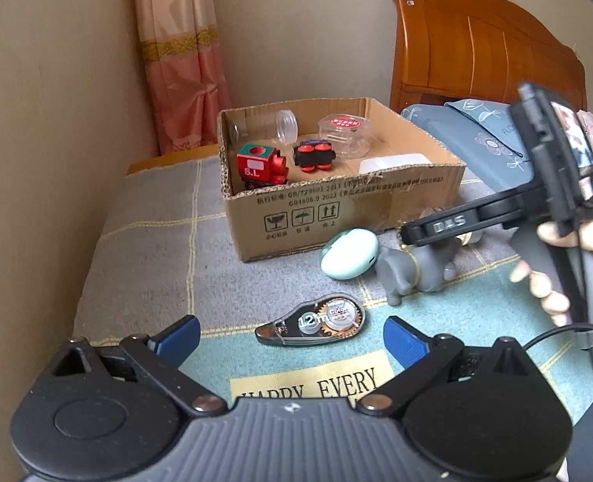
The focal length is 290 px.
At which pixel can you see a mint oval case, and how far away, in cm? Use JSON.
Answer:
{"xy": [349, 253], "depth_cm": 24.5}

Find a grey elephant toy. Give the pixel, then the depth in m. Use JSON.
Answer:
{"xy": [411, 273], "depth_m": 0.220}

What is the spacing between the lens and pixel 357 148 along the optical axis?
0.39m

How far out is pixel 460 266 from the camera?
10.53 inches

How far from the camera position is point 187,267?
269mm

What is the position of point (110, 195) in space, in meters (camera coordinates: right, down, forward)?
(-0.353, -0.089, 0.462)

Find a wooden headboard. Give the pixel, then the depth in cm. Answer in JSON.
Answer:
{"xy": [489, 56], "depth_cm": 89.2}

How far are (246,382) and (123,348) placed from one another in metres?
0.13

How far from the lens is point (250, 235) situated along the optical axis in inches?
9.87

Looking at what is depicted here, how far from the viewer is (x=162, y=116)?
75.0cm

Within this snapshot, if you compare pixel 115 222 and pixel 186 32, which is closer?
pixel 115 222

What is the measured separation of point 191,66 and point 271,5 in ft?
1.57

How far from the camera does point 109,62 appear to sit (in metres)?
0.43

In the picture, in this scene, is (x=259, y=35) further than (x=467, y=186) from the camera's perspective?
Yes

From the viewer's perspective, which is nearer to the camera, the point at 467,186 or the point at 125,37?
the point at 467,186

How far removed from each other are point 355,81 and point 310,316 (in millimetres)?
1179

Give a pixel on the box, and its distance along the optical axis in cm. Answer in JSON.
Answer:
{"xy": [334, 211], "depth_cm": 25.9}

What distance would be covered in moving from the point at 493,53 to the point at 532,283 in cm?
137.1

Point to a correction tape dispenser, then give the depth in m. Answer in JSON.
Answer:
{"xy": [315, 323], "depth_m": 0.217}

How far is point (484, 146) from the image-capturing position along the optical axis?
761 mm

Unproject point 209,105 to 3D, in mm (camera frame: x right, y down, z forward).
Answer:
(-253, -397, 751)

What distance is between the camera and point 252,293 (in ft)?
0.82
